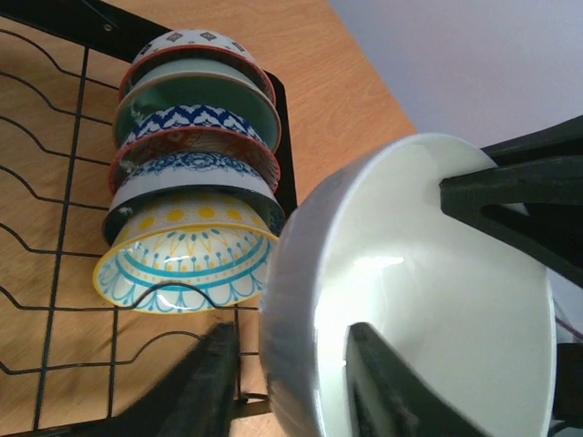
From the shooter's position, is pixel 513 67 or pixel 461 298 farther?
pixel 513 67

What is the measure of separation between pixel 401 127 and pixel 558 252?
19.84 inches

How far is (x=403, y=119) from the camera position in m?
0.603

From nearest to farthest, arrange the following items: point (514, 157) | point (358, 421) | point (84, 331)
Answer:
point (358, 421) → point (514, 157) → point (84, 331)

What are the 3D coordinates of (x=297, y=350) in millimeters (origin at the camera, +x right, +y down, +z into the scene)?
(2, 30, 78)

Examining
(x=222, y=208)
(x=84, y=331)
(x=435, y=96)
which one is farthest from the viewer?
(x=435, y=96)

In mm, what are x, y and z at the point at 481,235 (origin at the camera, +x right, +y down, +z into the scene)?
(78, 8, 144)

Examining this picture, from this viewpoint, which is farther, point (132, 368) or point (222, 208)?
point (132, 368)

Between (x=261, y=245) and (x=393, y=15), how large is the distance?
0.525 metres

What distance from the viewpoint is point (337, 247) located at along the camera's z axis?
0.465 feet

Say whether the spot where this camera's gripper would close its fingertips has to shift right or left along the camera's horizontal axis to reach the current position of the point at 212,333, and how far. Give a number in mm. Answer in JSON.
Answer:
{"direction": "left", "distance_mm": 18}

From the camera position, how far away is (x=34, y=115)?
0.264 m

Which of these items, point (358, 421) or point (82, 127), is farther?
point (82, 127)

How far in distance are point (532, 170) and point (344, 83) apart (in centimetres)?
46.3

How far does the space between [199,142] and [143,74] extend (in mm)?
71

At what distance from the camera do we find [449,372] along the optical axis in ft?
0.470

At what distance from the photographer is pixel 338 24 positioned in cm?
58.5

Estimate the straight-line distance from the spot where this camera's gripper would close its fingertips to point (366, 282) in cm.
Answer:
6.7

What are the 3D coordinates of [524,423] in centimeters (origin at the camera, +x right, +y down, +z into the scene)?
(8.5, 7.5, 12.7)

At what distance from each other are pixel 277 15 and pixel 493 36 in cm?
32.7

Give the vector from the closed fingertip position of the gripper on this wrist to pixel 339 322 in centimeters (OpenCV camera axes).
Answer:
(2.0, 1.0, 4.9)

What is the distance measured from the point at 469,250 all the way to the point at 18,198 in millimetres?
279

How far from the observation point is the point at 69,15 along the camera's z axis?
0.258 meters

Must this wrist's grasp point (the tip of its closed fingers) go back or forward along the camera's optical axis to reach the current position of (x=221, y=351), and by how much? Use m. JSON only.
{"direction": "back", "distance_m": 0.018}

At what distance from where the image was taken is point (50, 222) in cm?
25.0

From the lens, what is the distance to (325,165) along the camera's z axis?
1.462 ft

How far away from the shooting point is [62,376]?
227mm
